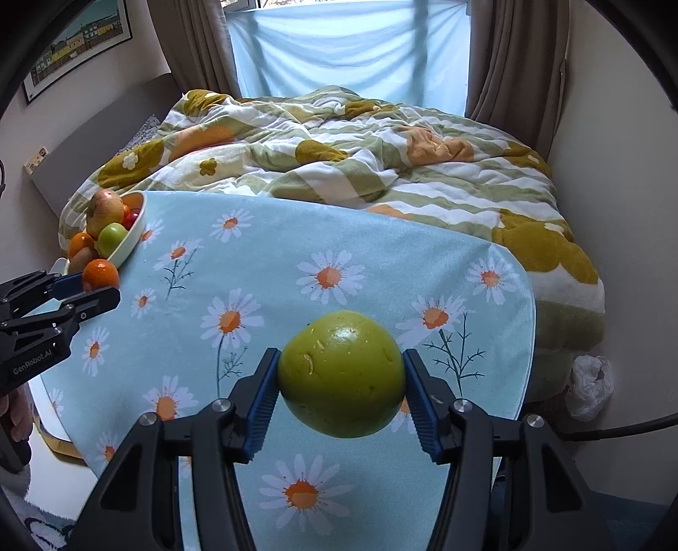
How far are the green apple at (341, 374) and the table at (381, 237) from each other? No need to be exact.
8 inches
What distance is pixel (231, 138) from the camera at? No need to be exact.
31 inches
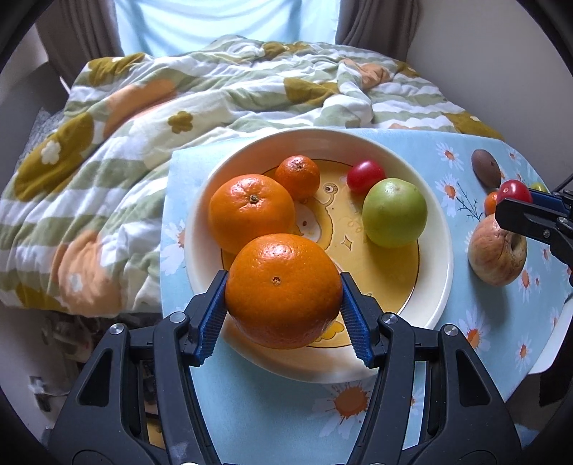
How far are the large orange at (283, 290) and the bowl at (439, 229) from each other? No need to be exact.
6 inches
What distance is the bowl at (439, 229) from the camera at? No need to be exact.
6 inches
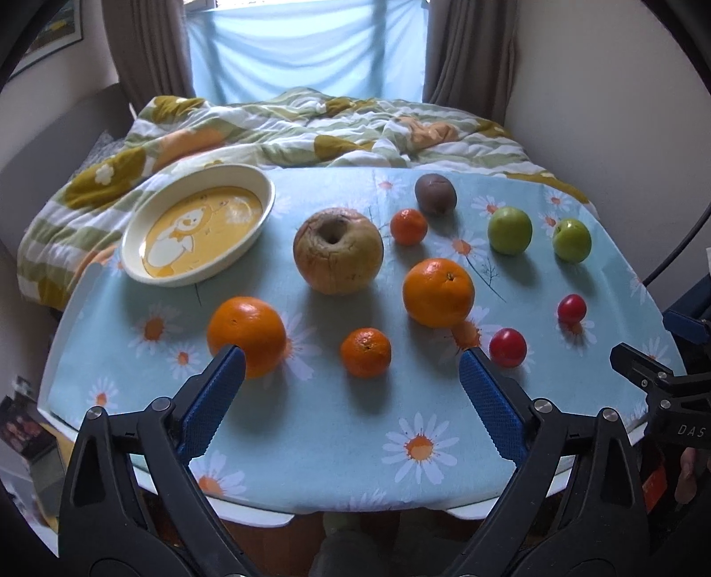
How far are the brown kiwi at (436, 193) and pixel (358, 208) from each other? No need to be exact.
4 inches
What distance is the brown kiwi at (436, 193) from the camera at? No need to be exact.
11 inches
